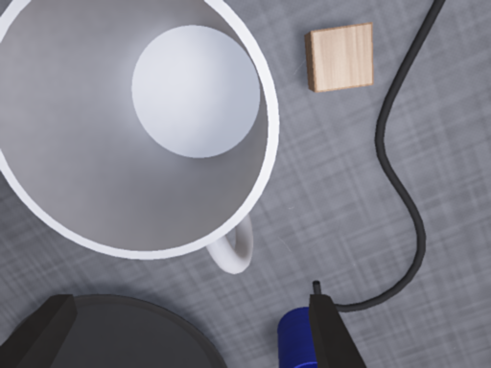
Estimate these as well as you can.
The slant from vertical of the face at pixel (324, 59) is 90 degrees.
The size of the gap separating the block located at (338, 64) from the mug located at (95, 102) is 2.8cm.
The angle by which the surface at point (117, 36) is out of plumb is 1 degree.
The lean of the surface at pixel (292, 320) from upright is 1 degree.
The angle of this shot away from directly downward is 19 degrees.
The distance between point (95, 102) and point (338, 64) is 13.3cm.
